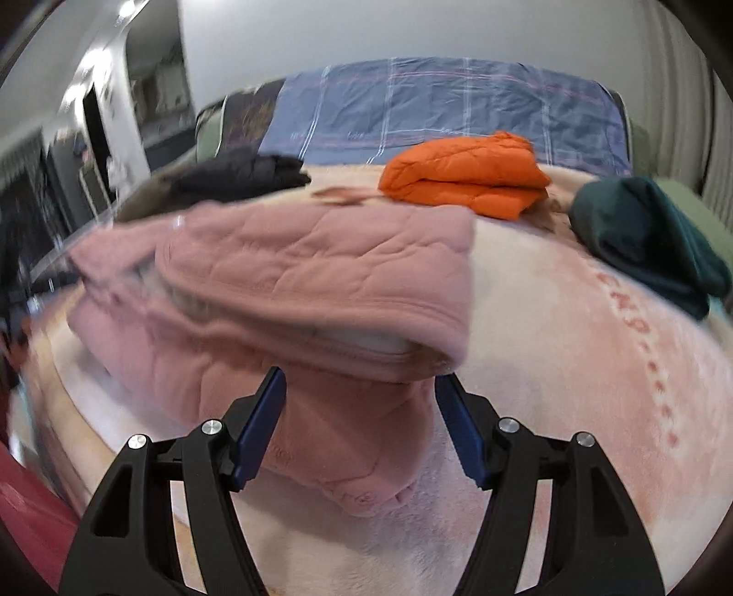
Question: What's the distance from my viewpoint to the point at (475, 239) in inches? Digits only.
Answer: 11.7

Question: What's the distance from my viewpoint to the point at (581, 147) in inches? Digits only.
Answer: 26.8

Question: What's the distance from my viewpoint to the point at (533, 177) in inches? Digits only.
Answer: 11.7

